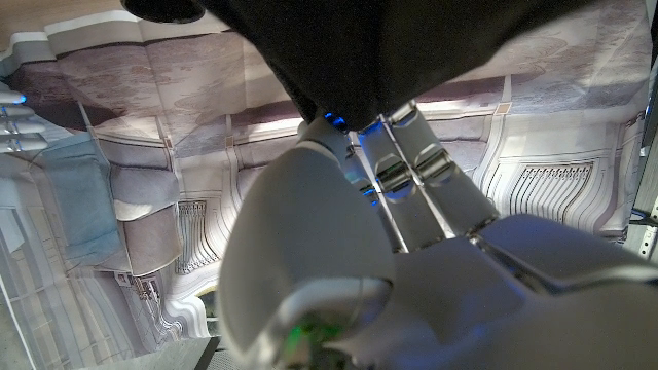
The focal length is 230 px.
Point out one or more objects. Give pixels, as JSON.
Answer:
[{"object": "backpack", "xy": [412, 51]}]

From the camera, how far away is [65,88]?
0.55 m

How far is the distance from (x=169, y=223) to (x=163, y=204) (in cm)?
5.3

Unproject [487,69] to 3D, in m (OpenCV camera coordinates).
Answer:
(0.310, -0.230, 0.448)

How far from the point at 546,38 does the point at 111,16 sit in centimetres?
89.4

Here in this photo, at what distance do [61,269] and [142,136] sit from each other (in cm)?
54.8

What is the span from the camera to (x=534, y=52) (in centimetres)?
44.4

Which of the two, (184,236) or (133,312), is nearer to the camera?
(184,236)

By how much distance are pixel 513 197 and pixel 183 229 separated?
88.0 centimetres

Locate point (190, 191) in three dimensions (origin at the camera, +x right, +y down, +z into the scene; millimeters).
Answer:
(-370, -11, 604)

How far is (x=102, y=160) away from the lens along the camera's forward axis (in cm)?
60.6

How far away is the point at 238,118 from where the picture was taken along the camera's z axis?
52.3 cm

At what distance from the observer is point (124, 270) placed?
691 millimetres

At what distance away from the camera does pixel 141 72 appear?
52.9cm

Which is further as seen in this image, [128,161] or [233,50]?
[128,161]

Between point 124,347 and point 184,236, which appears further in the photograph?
point 124,347

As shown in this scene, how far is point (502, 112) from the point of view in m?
0.48

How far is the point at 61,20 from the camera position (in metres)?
0.49
